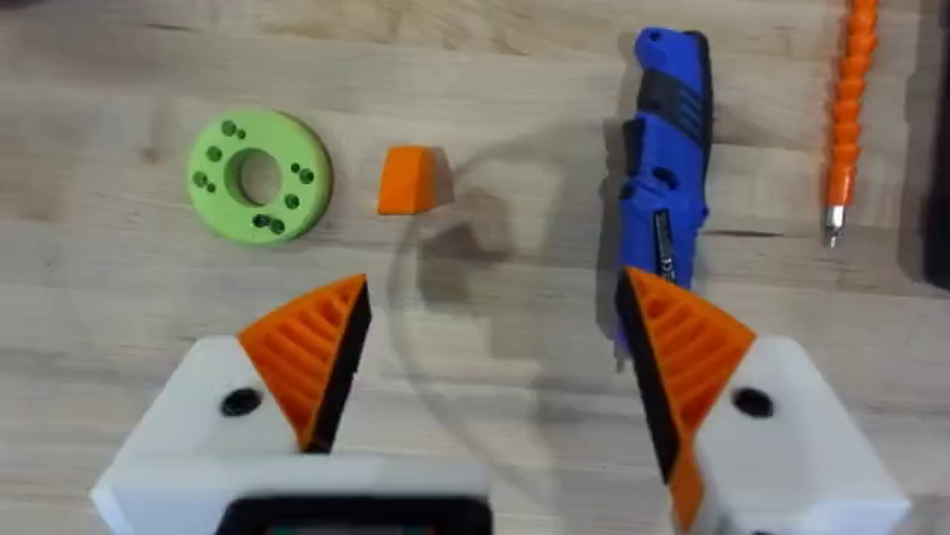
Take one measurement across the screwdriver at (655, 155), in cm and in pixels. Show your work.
Actual size ≈ 5.1 cm
Endpoints: (622, 154), (708, 159)
Apparent size = √((708 − 622)² + (159 − 154)²) = 86 px
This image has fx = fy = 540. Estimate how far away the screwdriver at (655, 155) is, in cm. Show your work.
Depth = focal length × actual size / apparent size = 540 × 5.1 / 86 = 32.0 cm
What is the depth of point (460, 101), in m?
0.360
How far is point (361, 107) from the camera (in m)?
0.362
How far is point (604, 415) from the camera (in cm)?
38.4
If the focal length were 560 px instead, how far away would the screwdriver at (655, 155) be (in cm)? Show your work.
Depth = focal length × actual size / apparent size = 560 × 5.1 / 86 = 33.2 cm
